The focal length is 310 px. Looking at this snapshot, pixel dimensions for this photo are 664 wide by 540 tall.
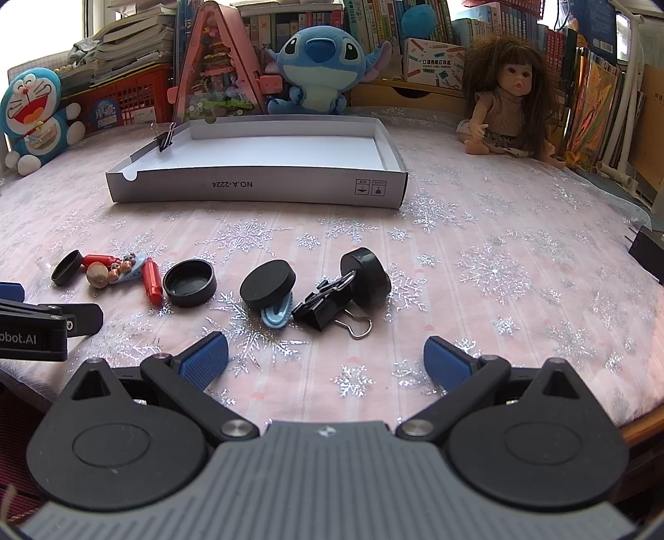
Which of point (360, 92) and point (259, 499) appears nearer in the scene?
point (259, 499)

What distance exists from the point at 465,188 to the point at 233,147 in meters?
0.309

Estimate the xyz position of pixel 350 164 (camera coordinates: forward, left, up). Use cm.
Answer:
(34.9, -2.6, 11.6)

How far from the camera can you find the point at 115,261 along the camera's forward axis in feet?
0.627

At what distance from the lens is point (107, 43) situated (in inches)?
16.39

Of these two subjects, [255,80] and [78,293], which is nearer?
[78,293]

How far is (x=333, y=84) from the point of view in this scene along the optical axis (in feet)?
1.459

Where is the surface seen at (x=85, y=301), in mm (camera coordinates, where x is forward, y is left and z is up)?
(166, 169, -26)

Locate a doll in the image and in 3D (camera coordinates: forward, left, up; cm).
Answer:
(508, 98), at (42.0, -32.0, 29.3)

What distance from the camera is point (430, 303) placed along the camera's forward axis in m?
0.184

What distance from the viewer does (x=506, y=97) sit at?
0.422 metres

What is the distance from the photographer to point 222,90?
1.508 ft

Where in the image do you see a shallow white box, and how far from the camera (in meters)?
(257, 192), 0.264 meters

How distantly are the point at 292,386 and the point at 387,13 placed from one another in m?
0.688

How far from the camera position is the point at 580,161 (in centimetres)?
50.6

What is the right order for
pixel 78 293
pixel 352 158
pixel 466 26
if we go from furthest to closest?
pixel 466 26
pixel 352 158
pixel 78 293

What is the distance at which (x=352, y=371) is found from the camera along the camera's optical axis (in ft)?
0.478

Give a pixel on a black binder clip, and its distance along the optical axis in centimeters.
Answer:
(165, 140), 35.8 centimeters

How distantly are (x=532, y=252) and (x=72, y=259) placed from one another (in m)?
0.388

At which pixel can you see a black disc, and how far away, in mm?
(268,285), 166 mm

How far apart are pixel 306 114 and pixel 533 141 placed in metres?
0.404
